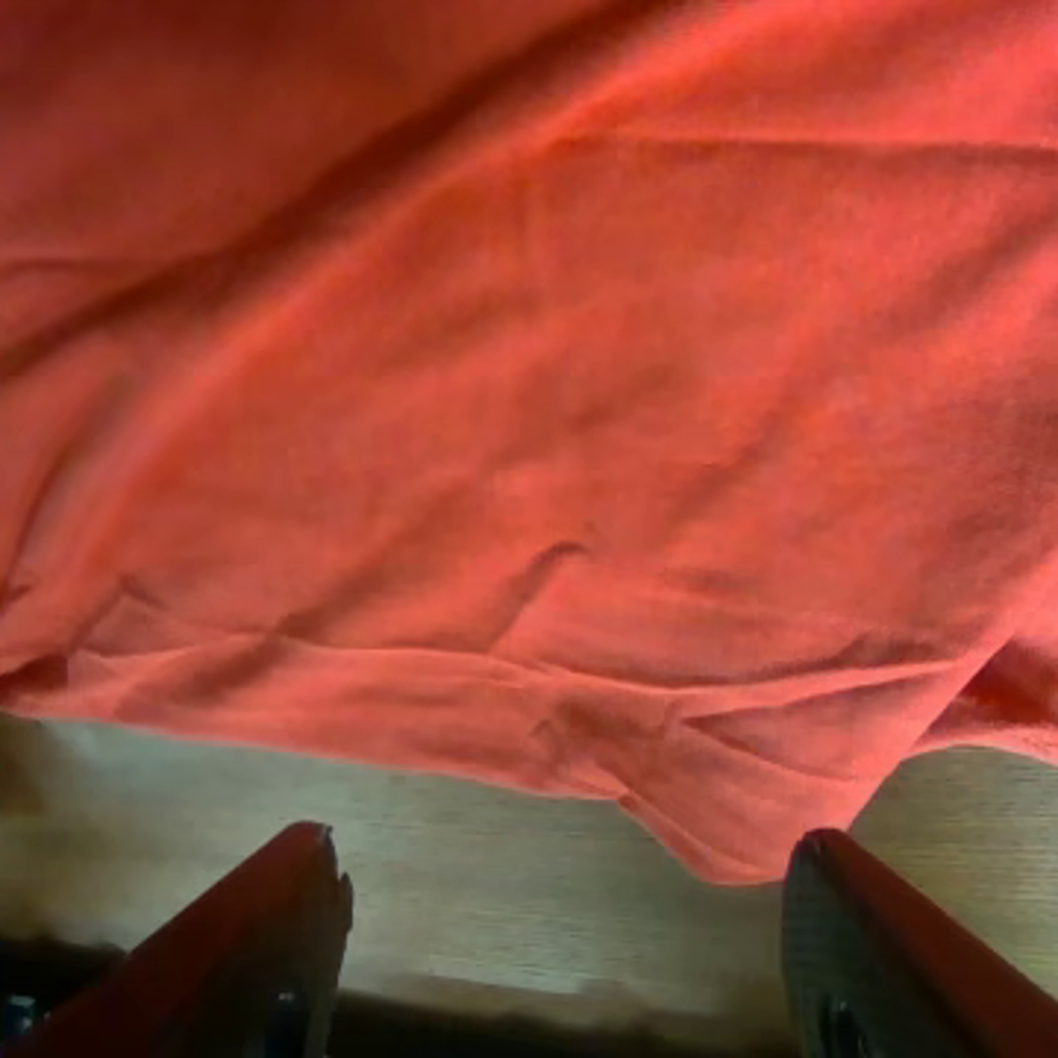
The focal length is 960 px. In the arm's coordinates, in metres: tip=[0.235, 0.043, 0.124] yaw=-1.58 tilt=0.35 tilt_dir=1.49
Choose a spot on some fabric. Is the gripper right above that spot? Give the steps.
Fabric: at (665, 409)
Going straight down, the gripper lands at: (765, 471)
Offset right in the picture ~ -0.023 m
Offset up in the picture ~ 0.010 m
Picture right, in the arm's axes = (cos(yaw), sin(yaw)) = (cos(-1.58), sin(-1.58)) = (-0.009, -1.000)
Picture up, in the arm's axes = (-sin(yaw), cos(yaw)) = (1.000, -0.009)
Move = offset right * picture right + offset up * picture up = -0.023 * (-0.009, -1.000) + 0.010 * (1.000, -0.009) = (0.010, 0.023) m
New position = tip + move = (0.235, 0.043) + (0.010, 0.023) = (0.245, 0.066) m
Length of the move = sqrt(0.010**2 + 0.023**2) = 0.025 m
Lined up (within 0.02 m)? 0.025 >= 0.02, so no
